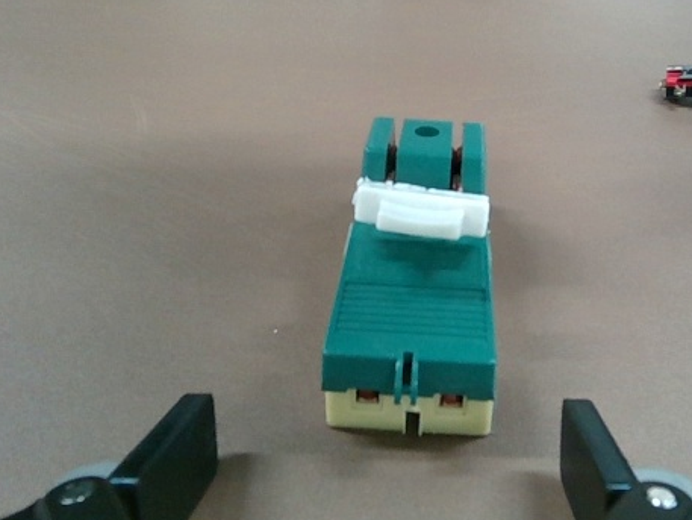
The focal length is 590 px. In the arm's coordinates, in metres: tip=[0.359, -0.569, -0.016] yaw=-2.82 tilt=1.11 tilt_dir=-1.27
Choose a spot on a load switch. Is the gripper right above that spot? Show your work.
Load switch: at (415, 294)
Going straight down, the gripper lands at: (388, 431)
Offset right in the picture ≈ 0.007 m
Offset up in the picture ≈ 0.018 m
Picture right, in the arm's axes = (cos(yaw), sin(yaw)) = (cos(-2.82), sin(-2.82)) = (-0.949, -0.316)
Picture up, in the arm's axes = (-sin(yaw), cos(yaw)) = (0.316, -0.949)
Move = offset right · picture right + offset up · picture up = 0.007 · (-0.949, -0.316) + 0.018 · (0.316, -0.949) = (-0.001, -0.019) m
Goal = tip + move = (0.359, -0.569) + (-0.001, -0.019) = (0.358, -0.588) m
Length of the move = √((-0.001)² + (-0.019)²) = 0.019 m
Lined up (within 0.02 m)? 0.019 < 0.02, so yes
